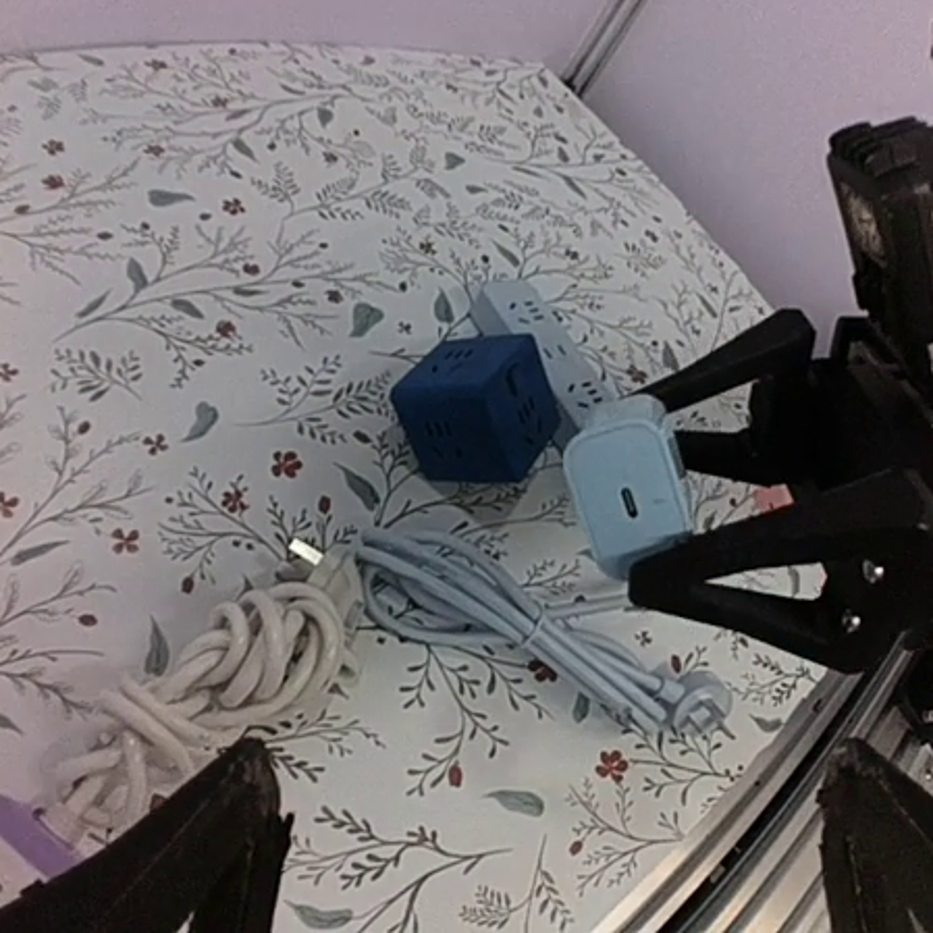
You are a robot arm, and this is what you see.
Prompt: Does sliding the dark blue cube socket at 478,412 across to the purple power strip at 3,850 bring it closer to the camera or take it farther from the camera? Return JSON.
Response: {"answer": "closer"}

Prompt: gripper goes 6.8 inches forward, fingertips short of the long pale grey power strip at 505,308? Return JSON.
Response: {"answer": true}

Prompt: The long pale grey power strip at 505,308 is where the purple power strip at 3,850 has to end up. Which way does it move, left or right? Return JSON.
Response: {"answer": "right"}

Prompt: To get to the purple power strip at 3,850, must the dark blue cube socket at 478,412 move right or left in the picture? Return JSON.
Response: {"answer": "left"}

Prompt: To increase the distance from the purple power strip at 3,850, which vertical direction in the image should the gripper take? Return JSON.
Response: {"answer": "up"}

